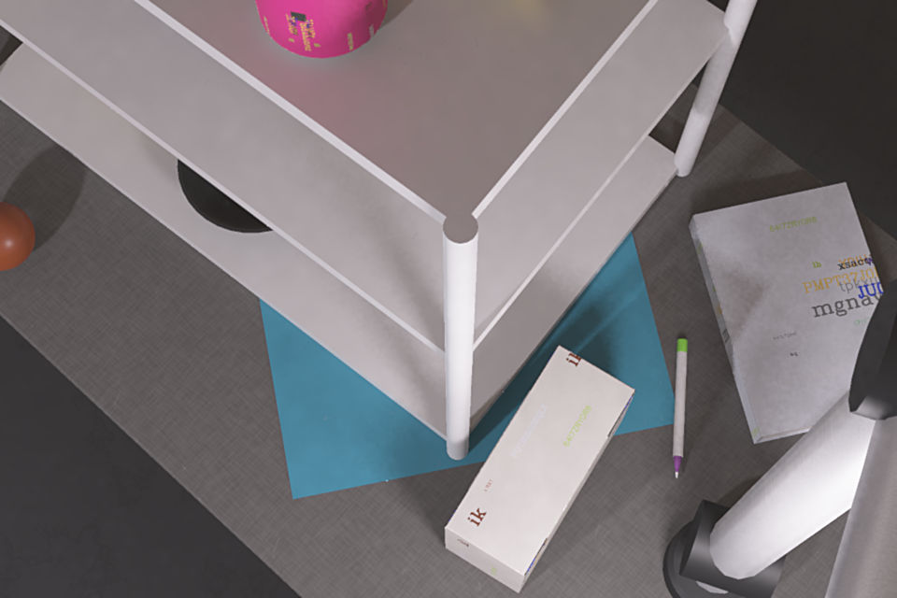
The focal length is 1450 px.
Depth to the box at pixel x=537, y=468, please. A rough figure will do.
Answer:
Depth: 42 inches.
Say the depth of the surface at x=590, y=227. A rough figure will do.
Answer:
Around 48 inches.
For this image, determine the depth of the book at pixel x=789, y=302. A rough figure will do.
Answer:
It's about 46 inches away.
